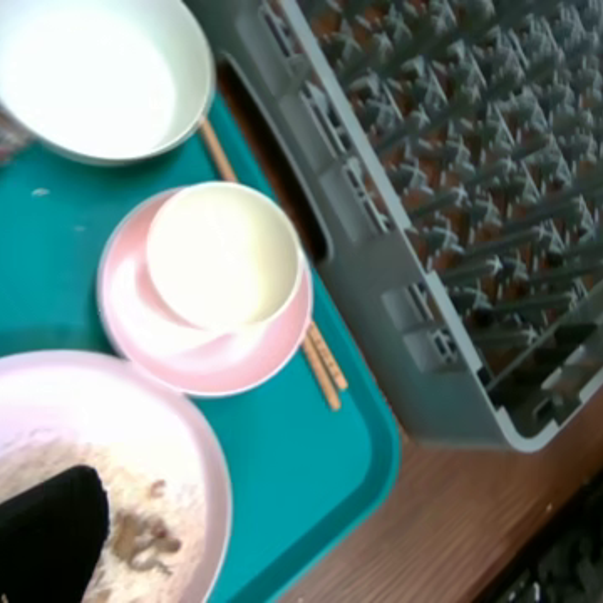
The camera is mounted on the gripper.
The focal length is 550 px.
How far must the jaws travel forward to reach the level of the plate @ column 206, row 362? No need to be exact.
The plate @ column 206, row 362 is 8 inches ahead.
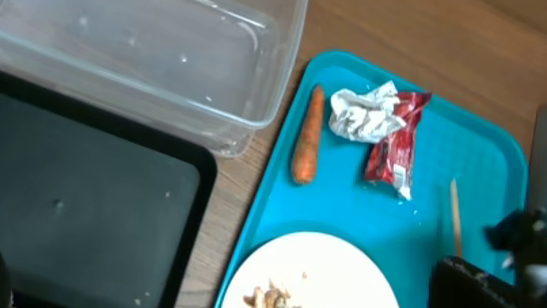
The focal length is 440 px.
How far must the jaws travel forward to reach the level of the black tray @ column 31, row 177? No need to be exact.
The black tray @ column 31, row 177 is 11 inches ahead.
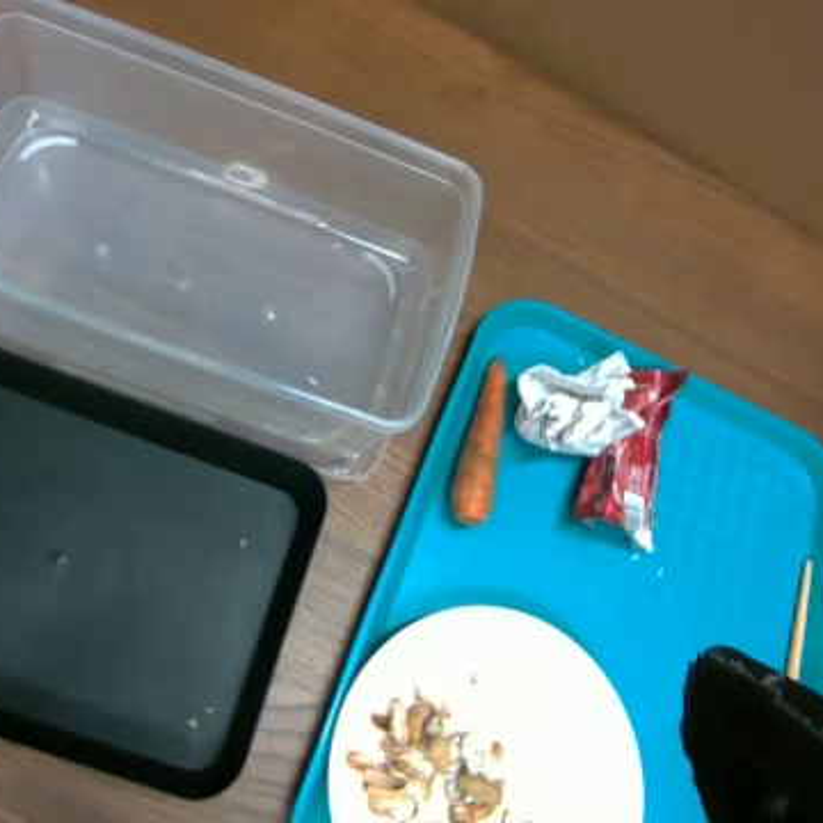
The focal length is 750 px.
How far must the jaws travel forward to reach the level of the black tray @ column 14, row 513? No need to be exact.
The black tray @ column 14, row 513 is 11 inches ahead.
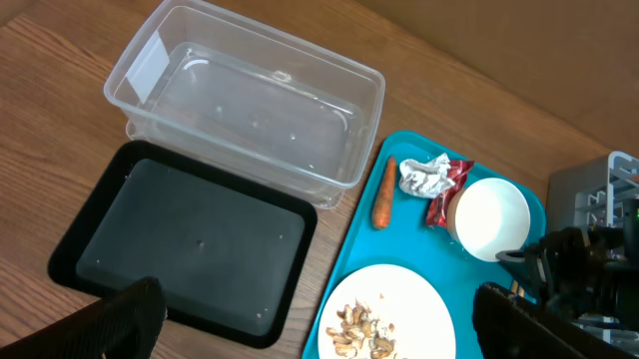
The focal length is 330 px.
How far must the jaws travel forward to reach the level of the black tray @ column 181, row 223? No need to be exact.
The black tray @ column 181, row 223 is 11 inches ahead.
